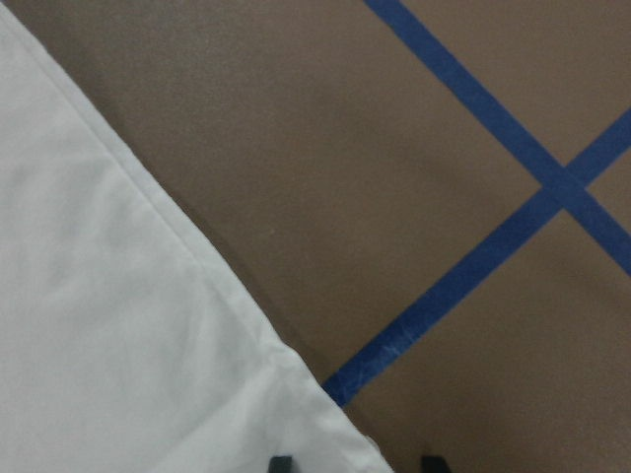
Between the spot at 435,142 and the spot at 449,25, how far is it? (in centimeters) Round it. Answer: 5
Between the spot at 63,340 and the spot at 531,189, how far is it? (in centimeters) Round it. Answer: 17
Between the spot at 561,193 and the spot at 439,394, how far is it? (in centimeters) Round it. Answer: 8
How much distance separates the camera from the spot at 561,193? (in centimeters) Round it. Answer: 16
